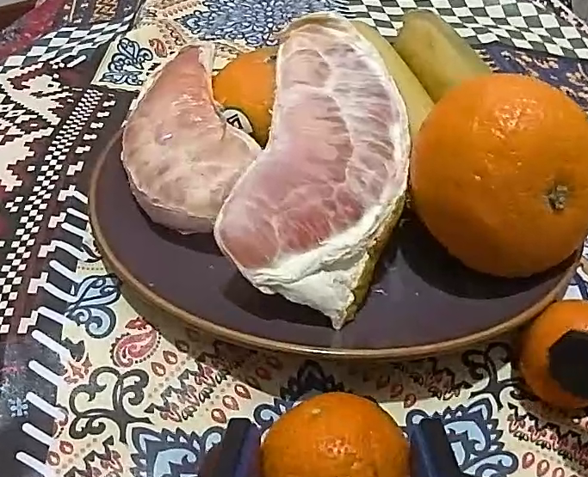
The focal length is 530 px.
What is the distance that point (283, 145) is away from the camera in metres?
0.16

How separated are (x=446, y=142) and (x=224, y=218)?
0.07 m

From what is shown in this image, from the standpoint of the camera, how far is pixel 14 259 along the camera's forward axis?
172 millimetres

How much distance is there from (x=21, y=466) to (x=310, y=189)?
0.381 ft

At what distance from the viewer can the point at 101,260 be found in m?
0.18

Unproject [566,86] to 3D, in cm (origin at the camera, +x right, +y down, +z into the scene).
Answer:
(18.3, -11.0, 32.0)

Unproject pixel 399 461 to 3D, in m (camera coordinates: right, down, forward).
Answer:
(0.025, 0.053, 0.115)

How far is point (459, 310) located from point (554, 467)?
2.25 inches

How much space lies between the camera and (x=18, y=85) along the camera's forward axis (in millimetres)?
271

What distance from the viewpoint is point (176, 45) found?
0.36m

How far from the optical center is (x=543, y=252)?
0.15m

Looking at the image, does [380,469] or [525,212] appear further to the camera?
[525,212]

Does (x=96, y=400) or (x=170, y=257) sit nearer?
(x=96, y=400)

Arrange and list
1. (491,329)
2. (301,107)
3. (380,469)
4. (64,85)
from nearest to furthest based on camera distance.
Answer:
1. (380,469)
2. (491,329)
3. (301,107)
4. (64,85)

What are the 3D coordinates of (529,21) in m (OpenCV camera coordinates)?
(0.192, -0.189, 0.388)

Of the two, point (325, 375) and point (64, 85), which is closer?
point (325, 375)

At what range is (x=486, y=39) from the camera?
1.168 feet

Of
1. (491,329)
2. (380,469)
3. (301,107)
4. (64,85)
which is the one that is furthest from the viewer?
(64,85)

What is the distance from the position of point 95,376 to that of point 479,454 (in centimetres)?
11.5

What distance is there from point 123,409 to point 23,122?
0.538 ft

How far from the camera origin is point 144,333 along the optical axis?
0.16 metres

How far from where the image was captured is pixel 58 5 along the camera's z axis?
460 mm

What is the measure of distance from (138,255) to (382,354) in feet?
0.28
